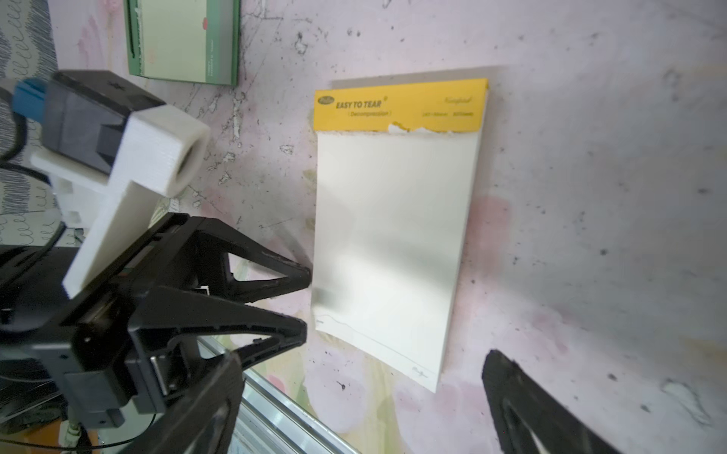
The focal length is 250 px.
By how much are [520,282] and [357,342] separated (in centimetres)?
10.3

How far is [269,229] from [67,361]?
0.125 metres

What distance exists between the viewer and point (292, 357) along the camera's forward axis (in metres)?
0.219

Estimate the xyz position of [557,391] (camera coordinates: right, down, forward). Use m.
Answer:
(0.094, 0.075, 0.121)

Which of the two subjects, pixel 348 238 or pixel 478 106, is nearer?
pixel 478 106

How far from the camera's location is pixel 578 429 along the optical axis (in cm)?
6.1

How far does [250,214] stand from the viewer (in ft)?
0.719

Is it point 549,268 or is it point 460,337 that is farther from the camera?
point 460,337

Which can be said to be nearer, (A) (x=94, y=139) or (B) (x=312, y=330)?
(A) (x=94, y=139)

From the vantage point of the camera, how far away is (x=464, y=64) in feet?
0.397

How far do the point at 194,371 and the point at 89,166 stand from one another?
103 millimetres

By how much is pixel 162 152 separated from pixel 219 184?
14.1 cm

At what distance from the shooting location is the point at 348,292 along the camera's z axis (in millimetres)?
165

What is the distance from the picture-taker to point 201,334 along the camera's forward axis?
11.9cm

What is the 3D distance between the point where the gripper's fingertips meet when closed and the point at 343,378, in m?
0.114

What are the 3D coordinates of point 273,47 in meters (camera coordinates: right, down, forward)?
(-0.060, -0.115, 0.178)

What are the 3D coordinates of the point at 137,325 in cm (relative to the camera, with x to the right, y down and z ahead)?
(-9.2, 4.0, 10.6)

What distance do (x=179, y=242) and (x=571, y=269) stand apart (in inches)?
8.09

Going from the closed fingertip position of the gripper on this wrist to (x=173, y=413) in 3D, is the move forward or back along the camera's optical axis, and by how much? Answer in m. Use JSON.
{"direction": "back", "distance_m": 0.028}

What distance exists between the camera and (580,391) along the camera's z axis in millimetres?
117

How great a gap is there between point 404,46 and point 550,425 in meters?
0.153

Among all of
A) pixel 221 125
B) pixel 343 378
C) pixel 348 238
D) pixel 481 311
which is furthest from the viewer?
pixel 221 125

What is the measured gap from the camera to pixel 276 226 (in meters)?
0.204

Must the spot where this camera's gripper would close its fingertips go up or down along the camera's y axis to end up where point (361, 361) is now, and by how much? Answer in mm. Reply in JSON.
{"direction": "down", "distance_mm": 41}

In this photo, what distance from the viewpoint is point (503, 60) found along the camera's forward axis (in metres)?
0.113

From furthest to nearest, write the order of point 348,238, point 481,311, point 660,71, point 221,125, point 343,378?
1. point 221,125
2. point 343,378
3. point 348,238
4. point 481,311
5. point 660,71

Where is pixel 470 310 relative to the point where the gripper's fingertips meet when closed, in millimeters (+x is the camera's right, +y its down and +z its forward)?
(58, -7, 41)
